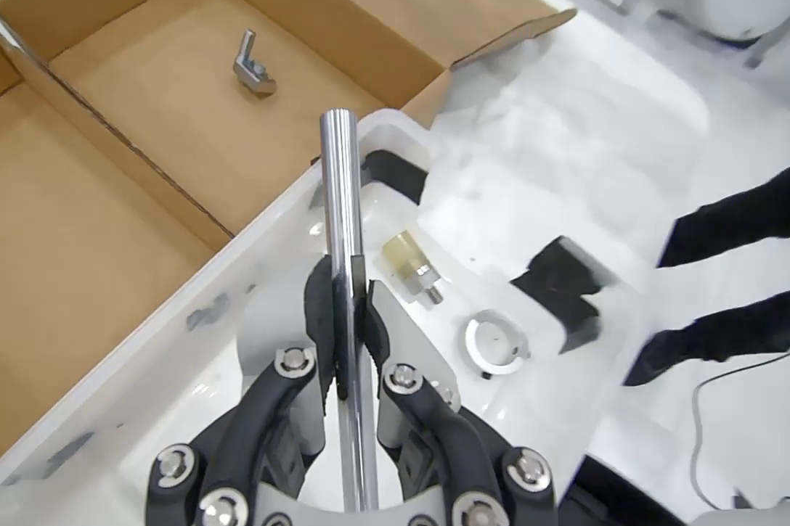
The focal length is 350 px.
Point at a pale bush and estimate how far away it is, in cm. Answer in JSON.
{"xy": [413, 264], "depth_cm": 26.0}
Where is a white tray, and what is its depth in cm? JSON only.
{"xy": [115, 362], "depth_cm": 15.5}
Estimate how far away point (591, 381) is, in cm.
18.6
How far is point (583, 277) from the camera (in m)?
0.199
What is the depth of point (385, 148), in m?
0.222
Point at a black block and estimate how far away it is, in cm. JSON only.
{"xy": [566, 305], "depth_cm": 22.2}
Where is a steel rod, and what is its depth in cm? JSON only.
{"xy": [342, 202], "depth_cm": 12.4}
